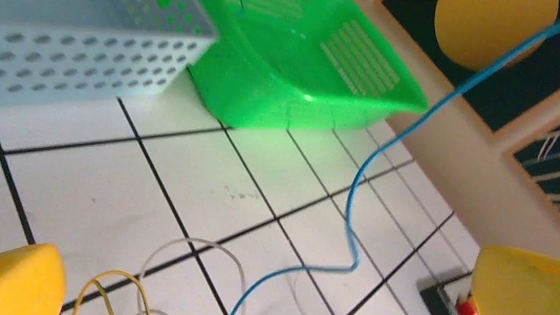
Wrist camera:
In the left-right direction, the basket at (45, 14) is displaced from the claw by one hundred eighty-four millimetres left.
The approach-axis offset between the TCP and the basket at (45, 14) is two hundred seventy-eight millimetres.
